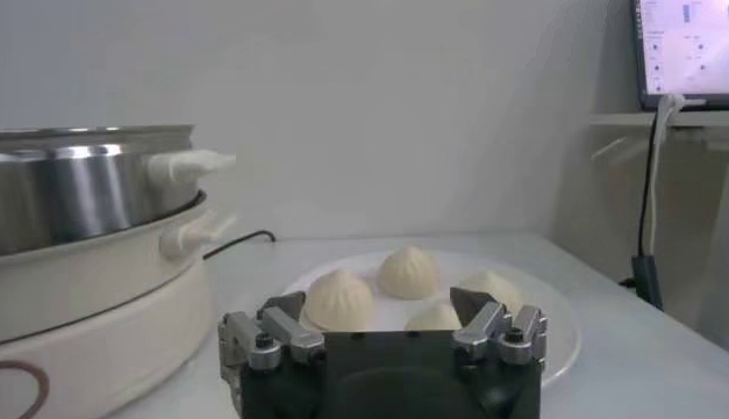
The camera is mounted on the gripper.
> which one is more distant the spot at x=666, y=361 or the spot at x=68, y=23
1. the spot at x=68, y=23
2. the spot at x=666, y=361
1
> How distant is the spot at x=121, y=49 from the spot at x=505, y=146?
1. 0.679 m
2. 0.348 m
1
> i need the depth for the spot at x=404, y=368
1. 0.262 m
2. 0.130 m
2
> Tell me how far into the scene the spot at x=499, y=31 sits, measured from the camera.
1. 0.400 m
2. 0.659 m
2
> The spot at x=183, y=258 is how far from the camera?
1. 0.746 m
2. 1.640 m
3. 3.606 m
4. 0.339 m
4
